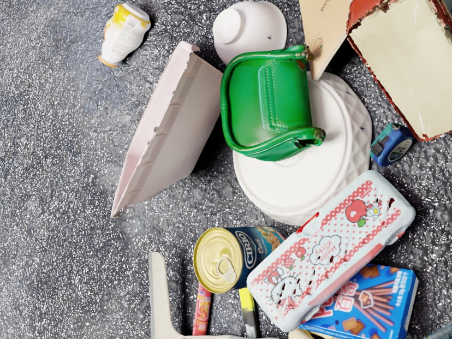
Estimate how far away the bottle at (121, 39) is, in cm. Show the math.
Edges: (138, 7), (105, 65)
Actual size ≈ 11.4 cm
Size in pixels = √((138 − 105)² + (65 − 7)²) = 67 px
Focal length ≈ 500 px
Depth = focal length × actual size / size in pixels = 500 × 11.4 / 67 = 85.1 cm
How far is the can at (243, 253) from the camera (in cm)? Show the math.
Edges: (197, 240), (283, 240)
Actual size ≈ 10.8 cm
Size in pixels = 283 − 197 = 86 px
Depth = focal length × actual size / size in pixels = 500 × 10.8 / 86 = 62.8 cm
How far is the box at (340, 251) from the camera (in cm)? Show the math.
Edges: (262, 309), (396, 188)
Actual size ≈ 20.3 cm
Size in pixels = √((396 − 262)² + (309 − 188)²) = 181 px
Depth = focal length × actual size / size in pixels = 500 × 20.3 / 181 = 56.1 cm
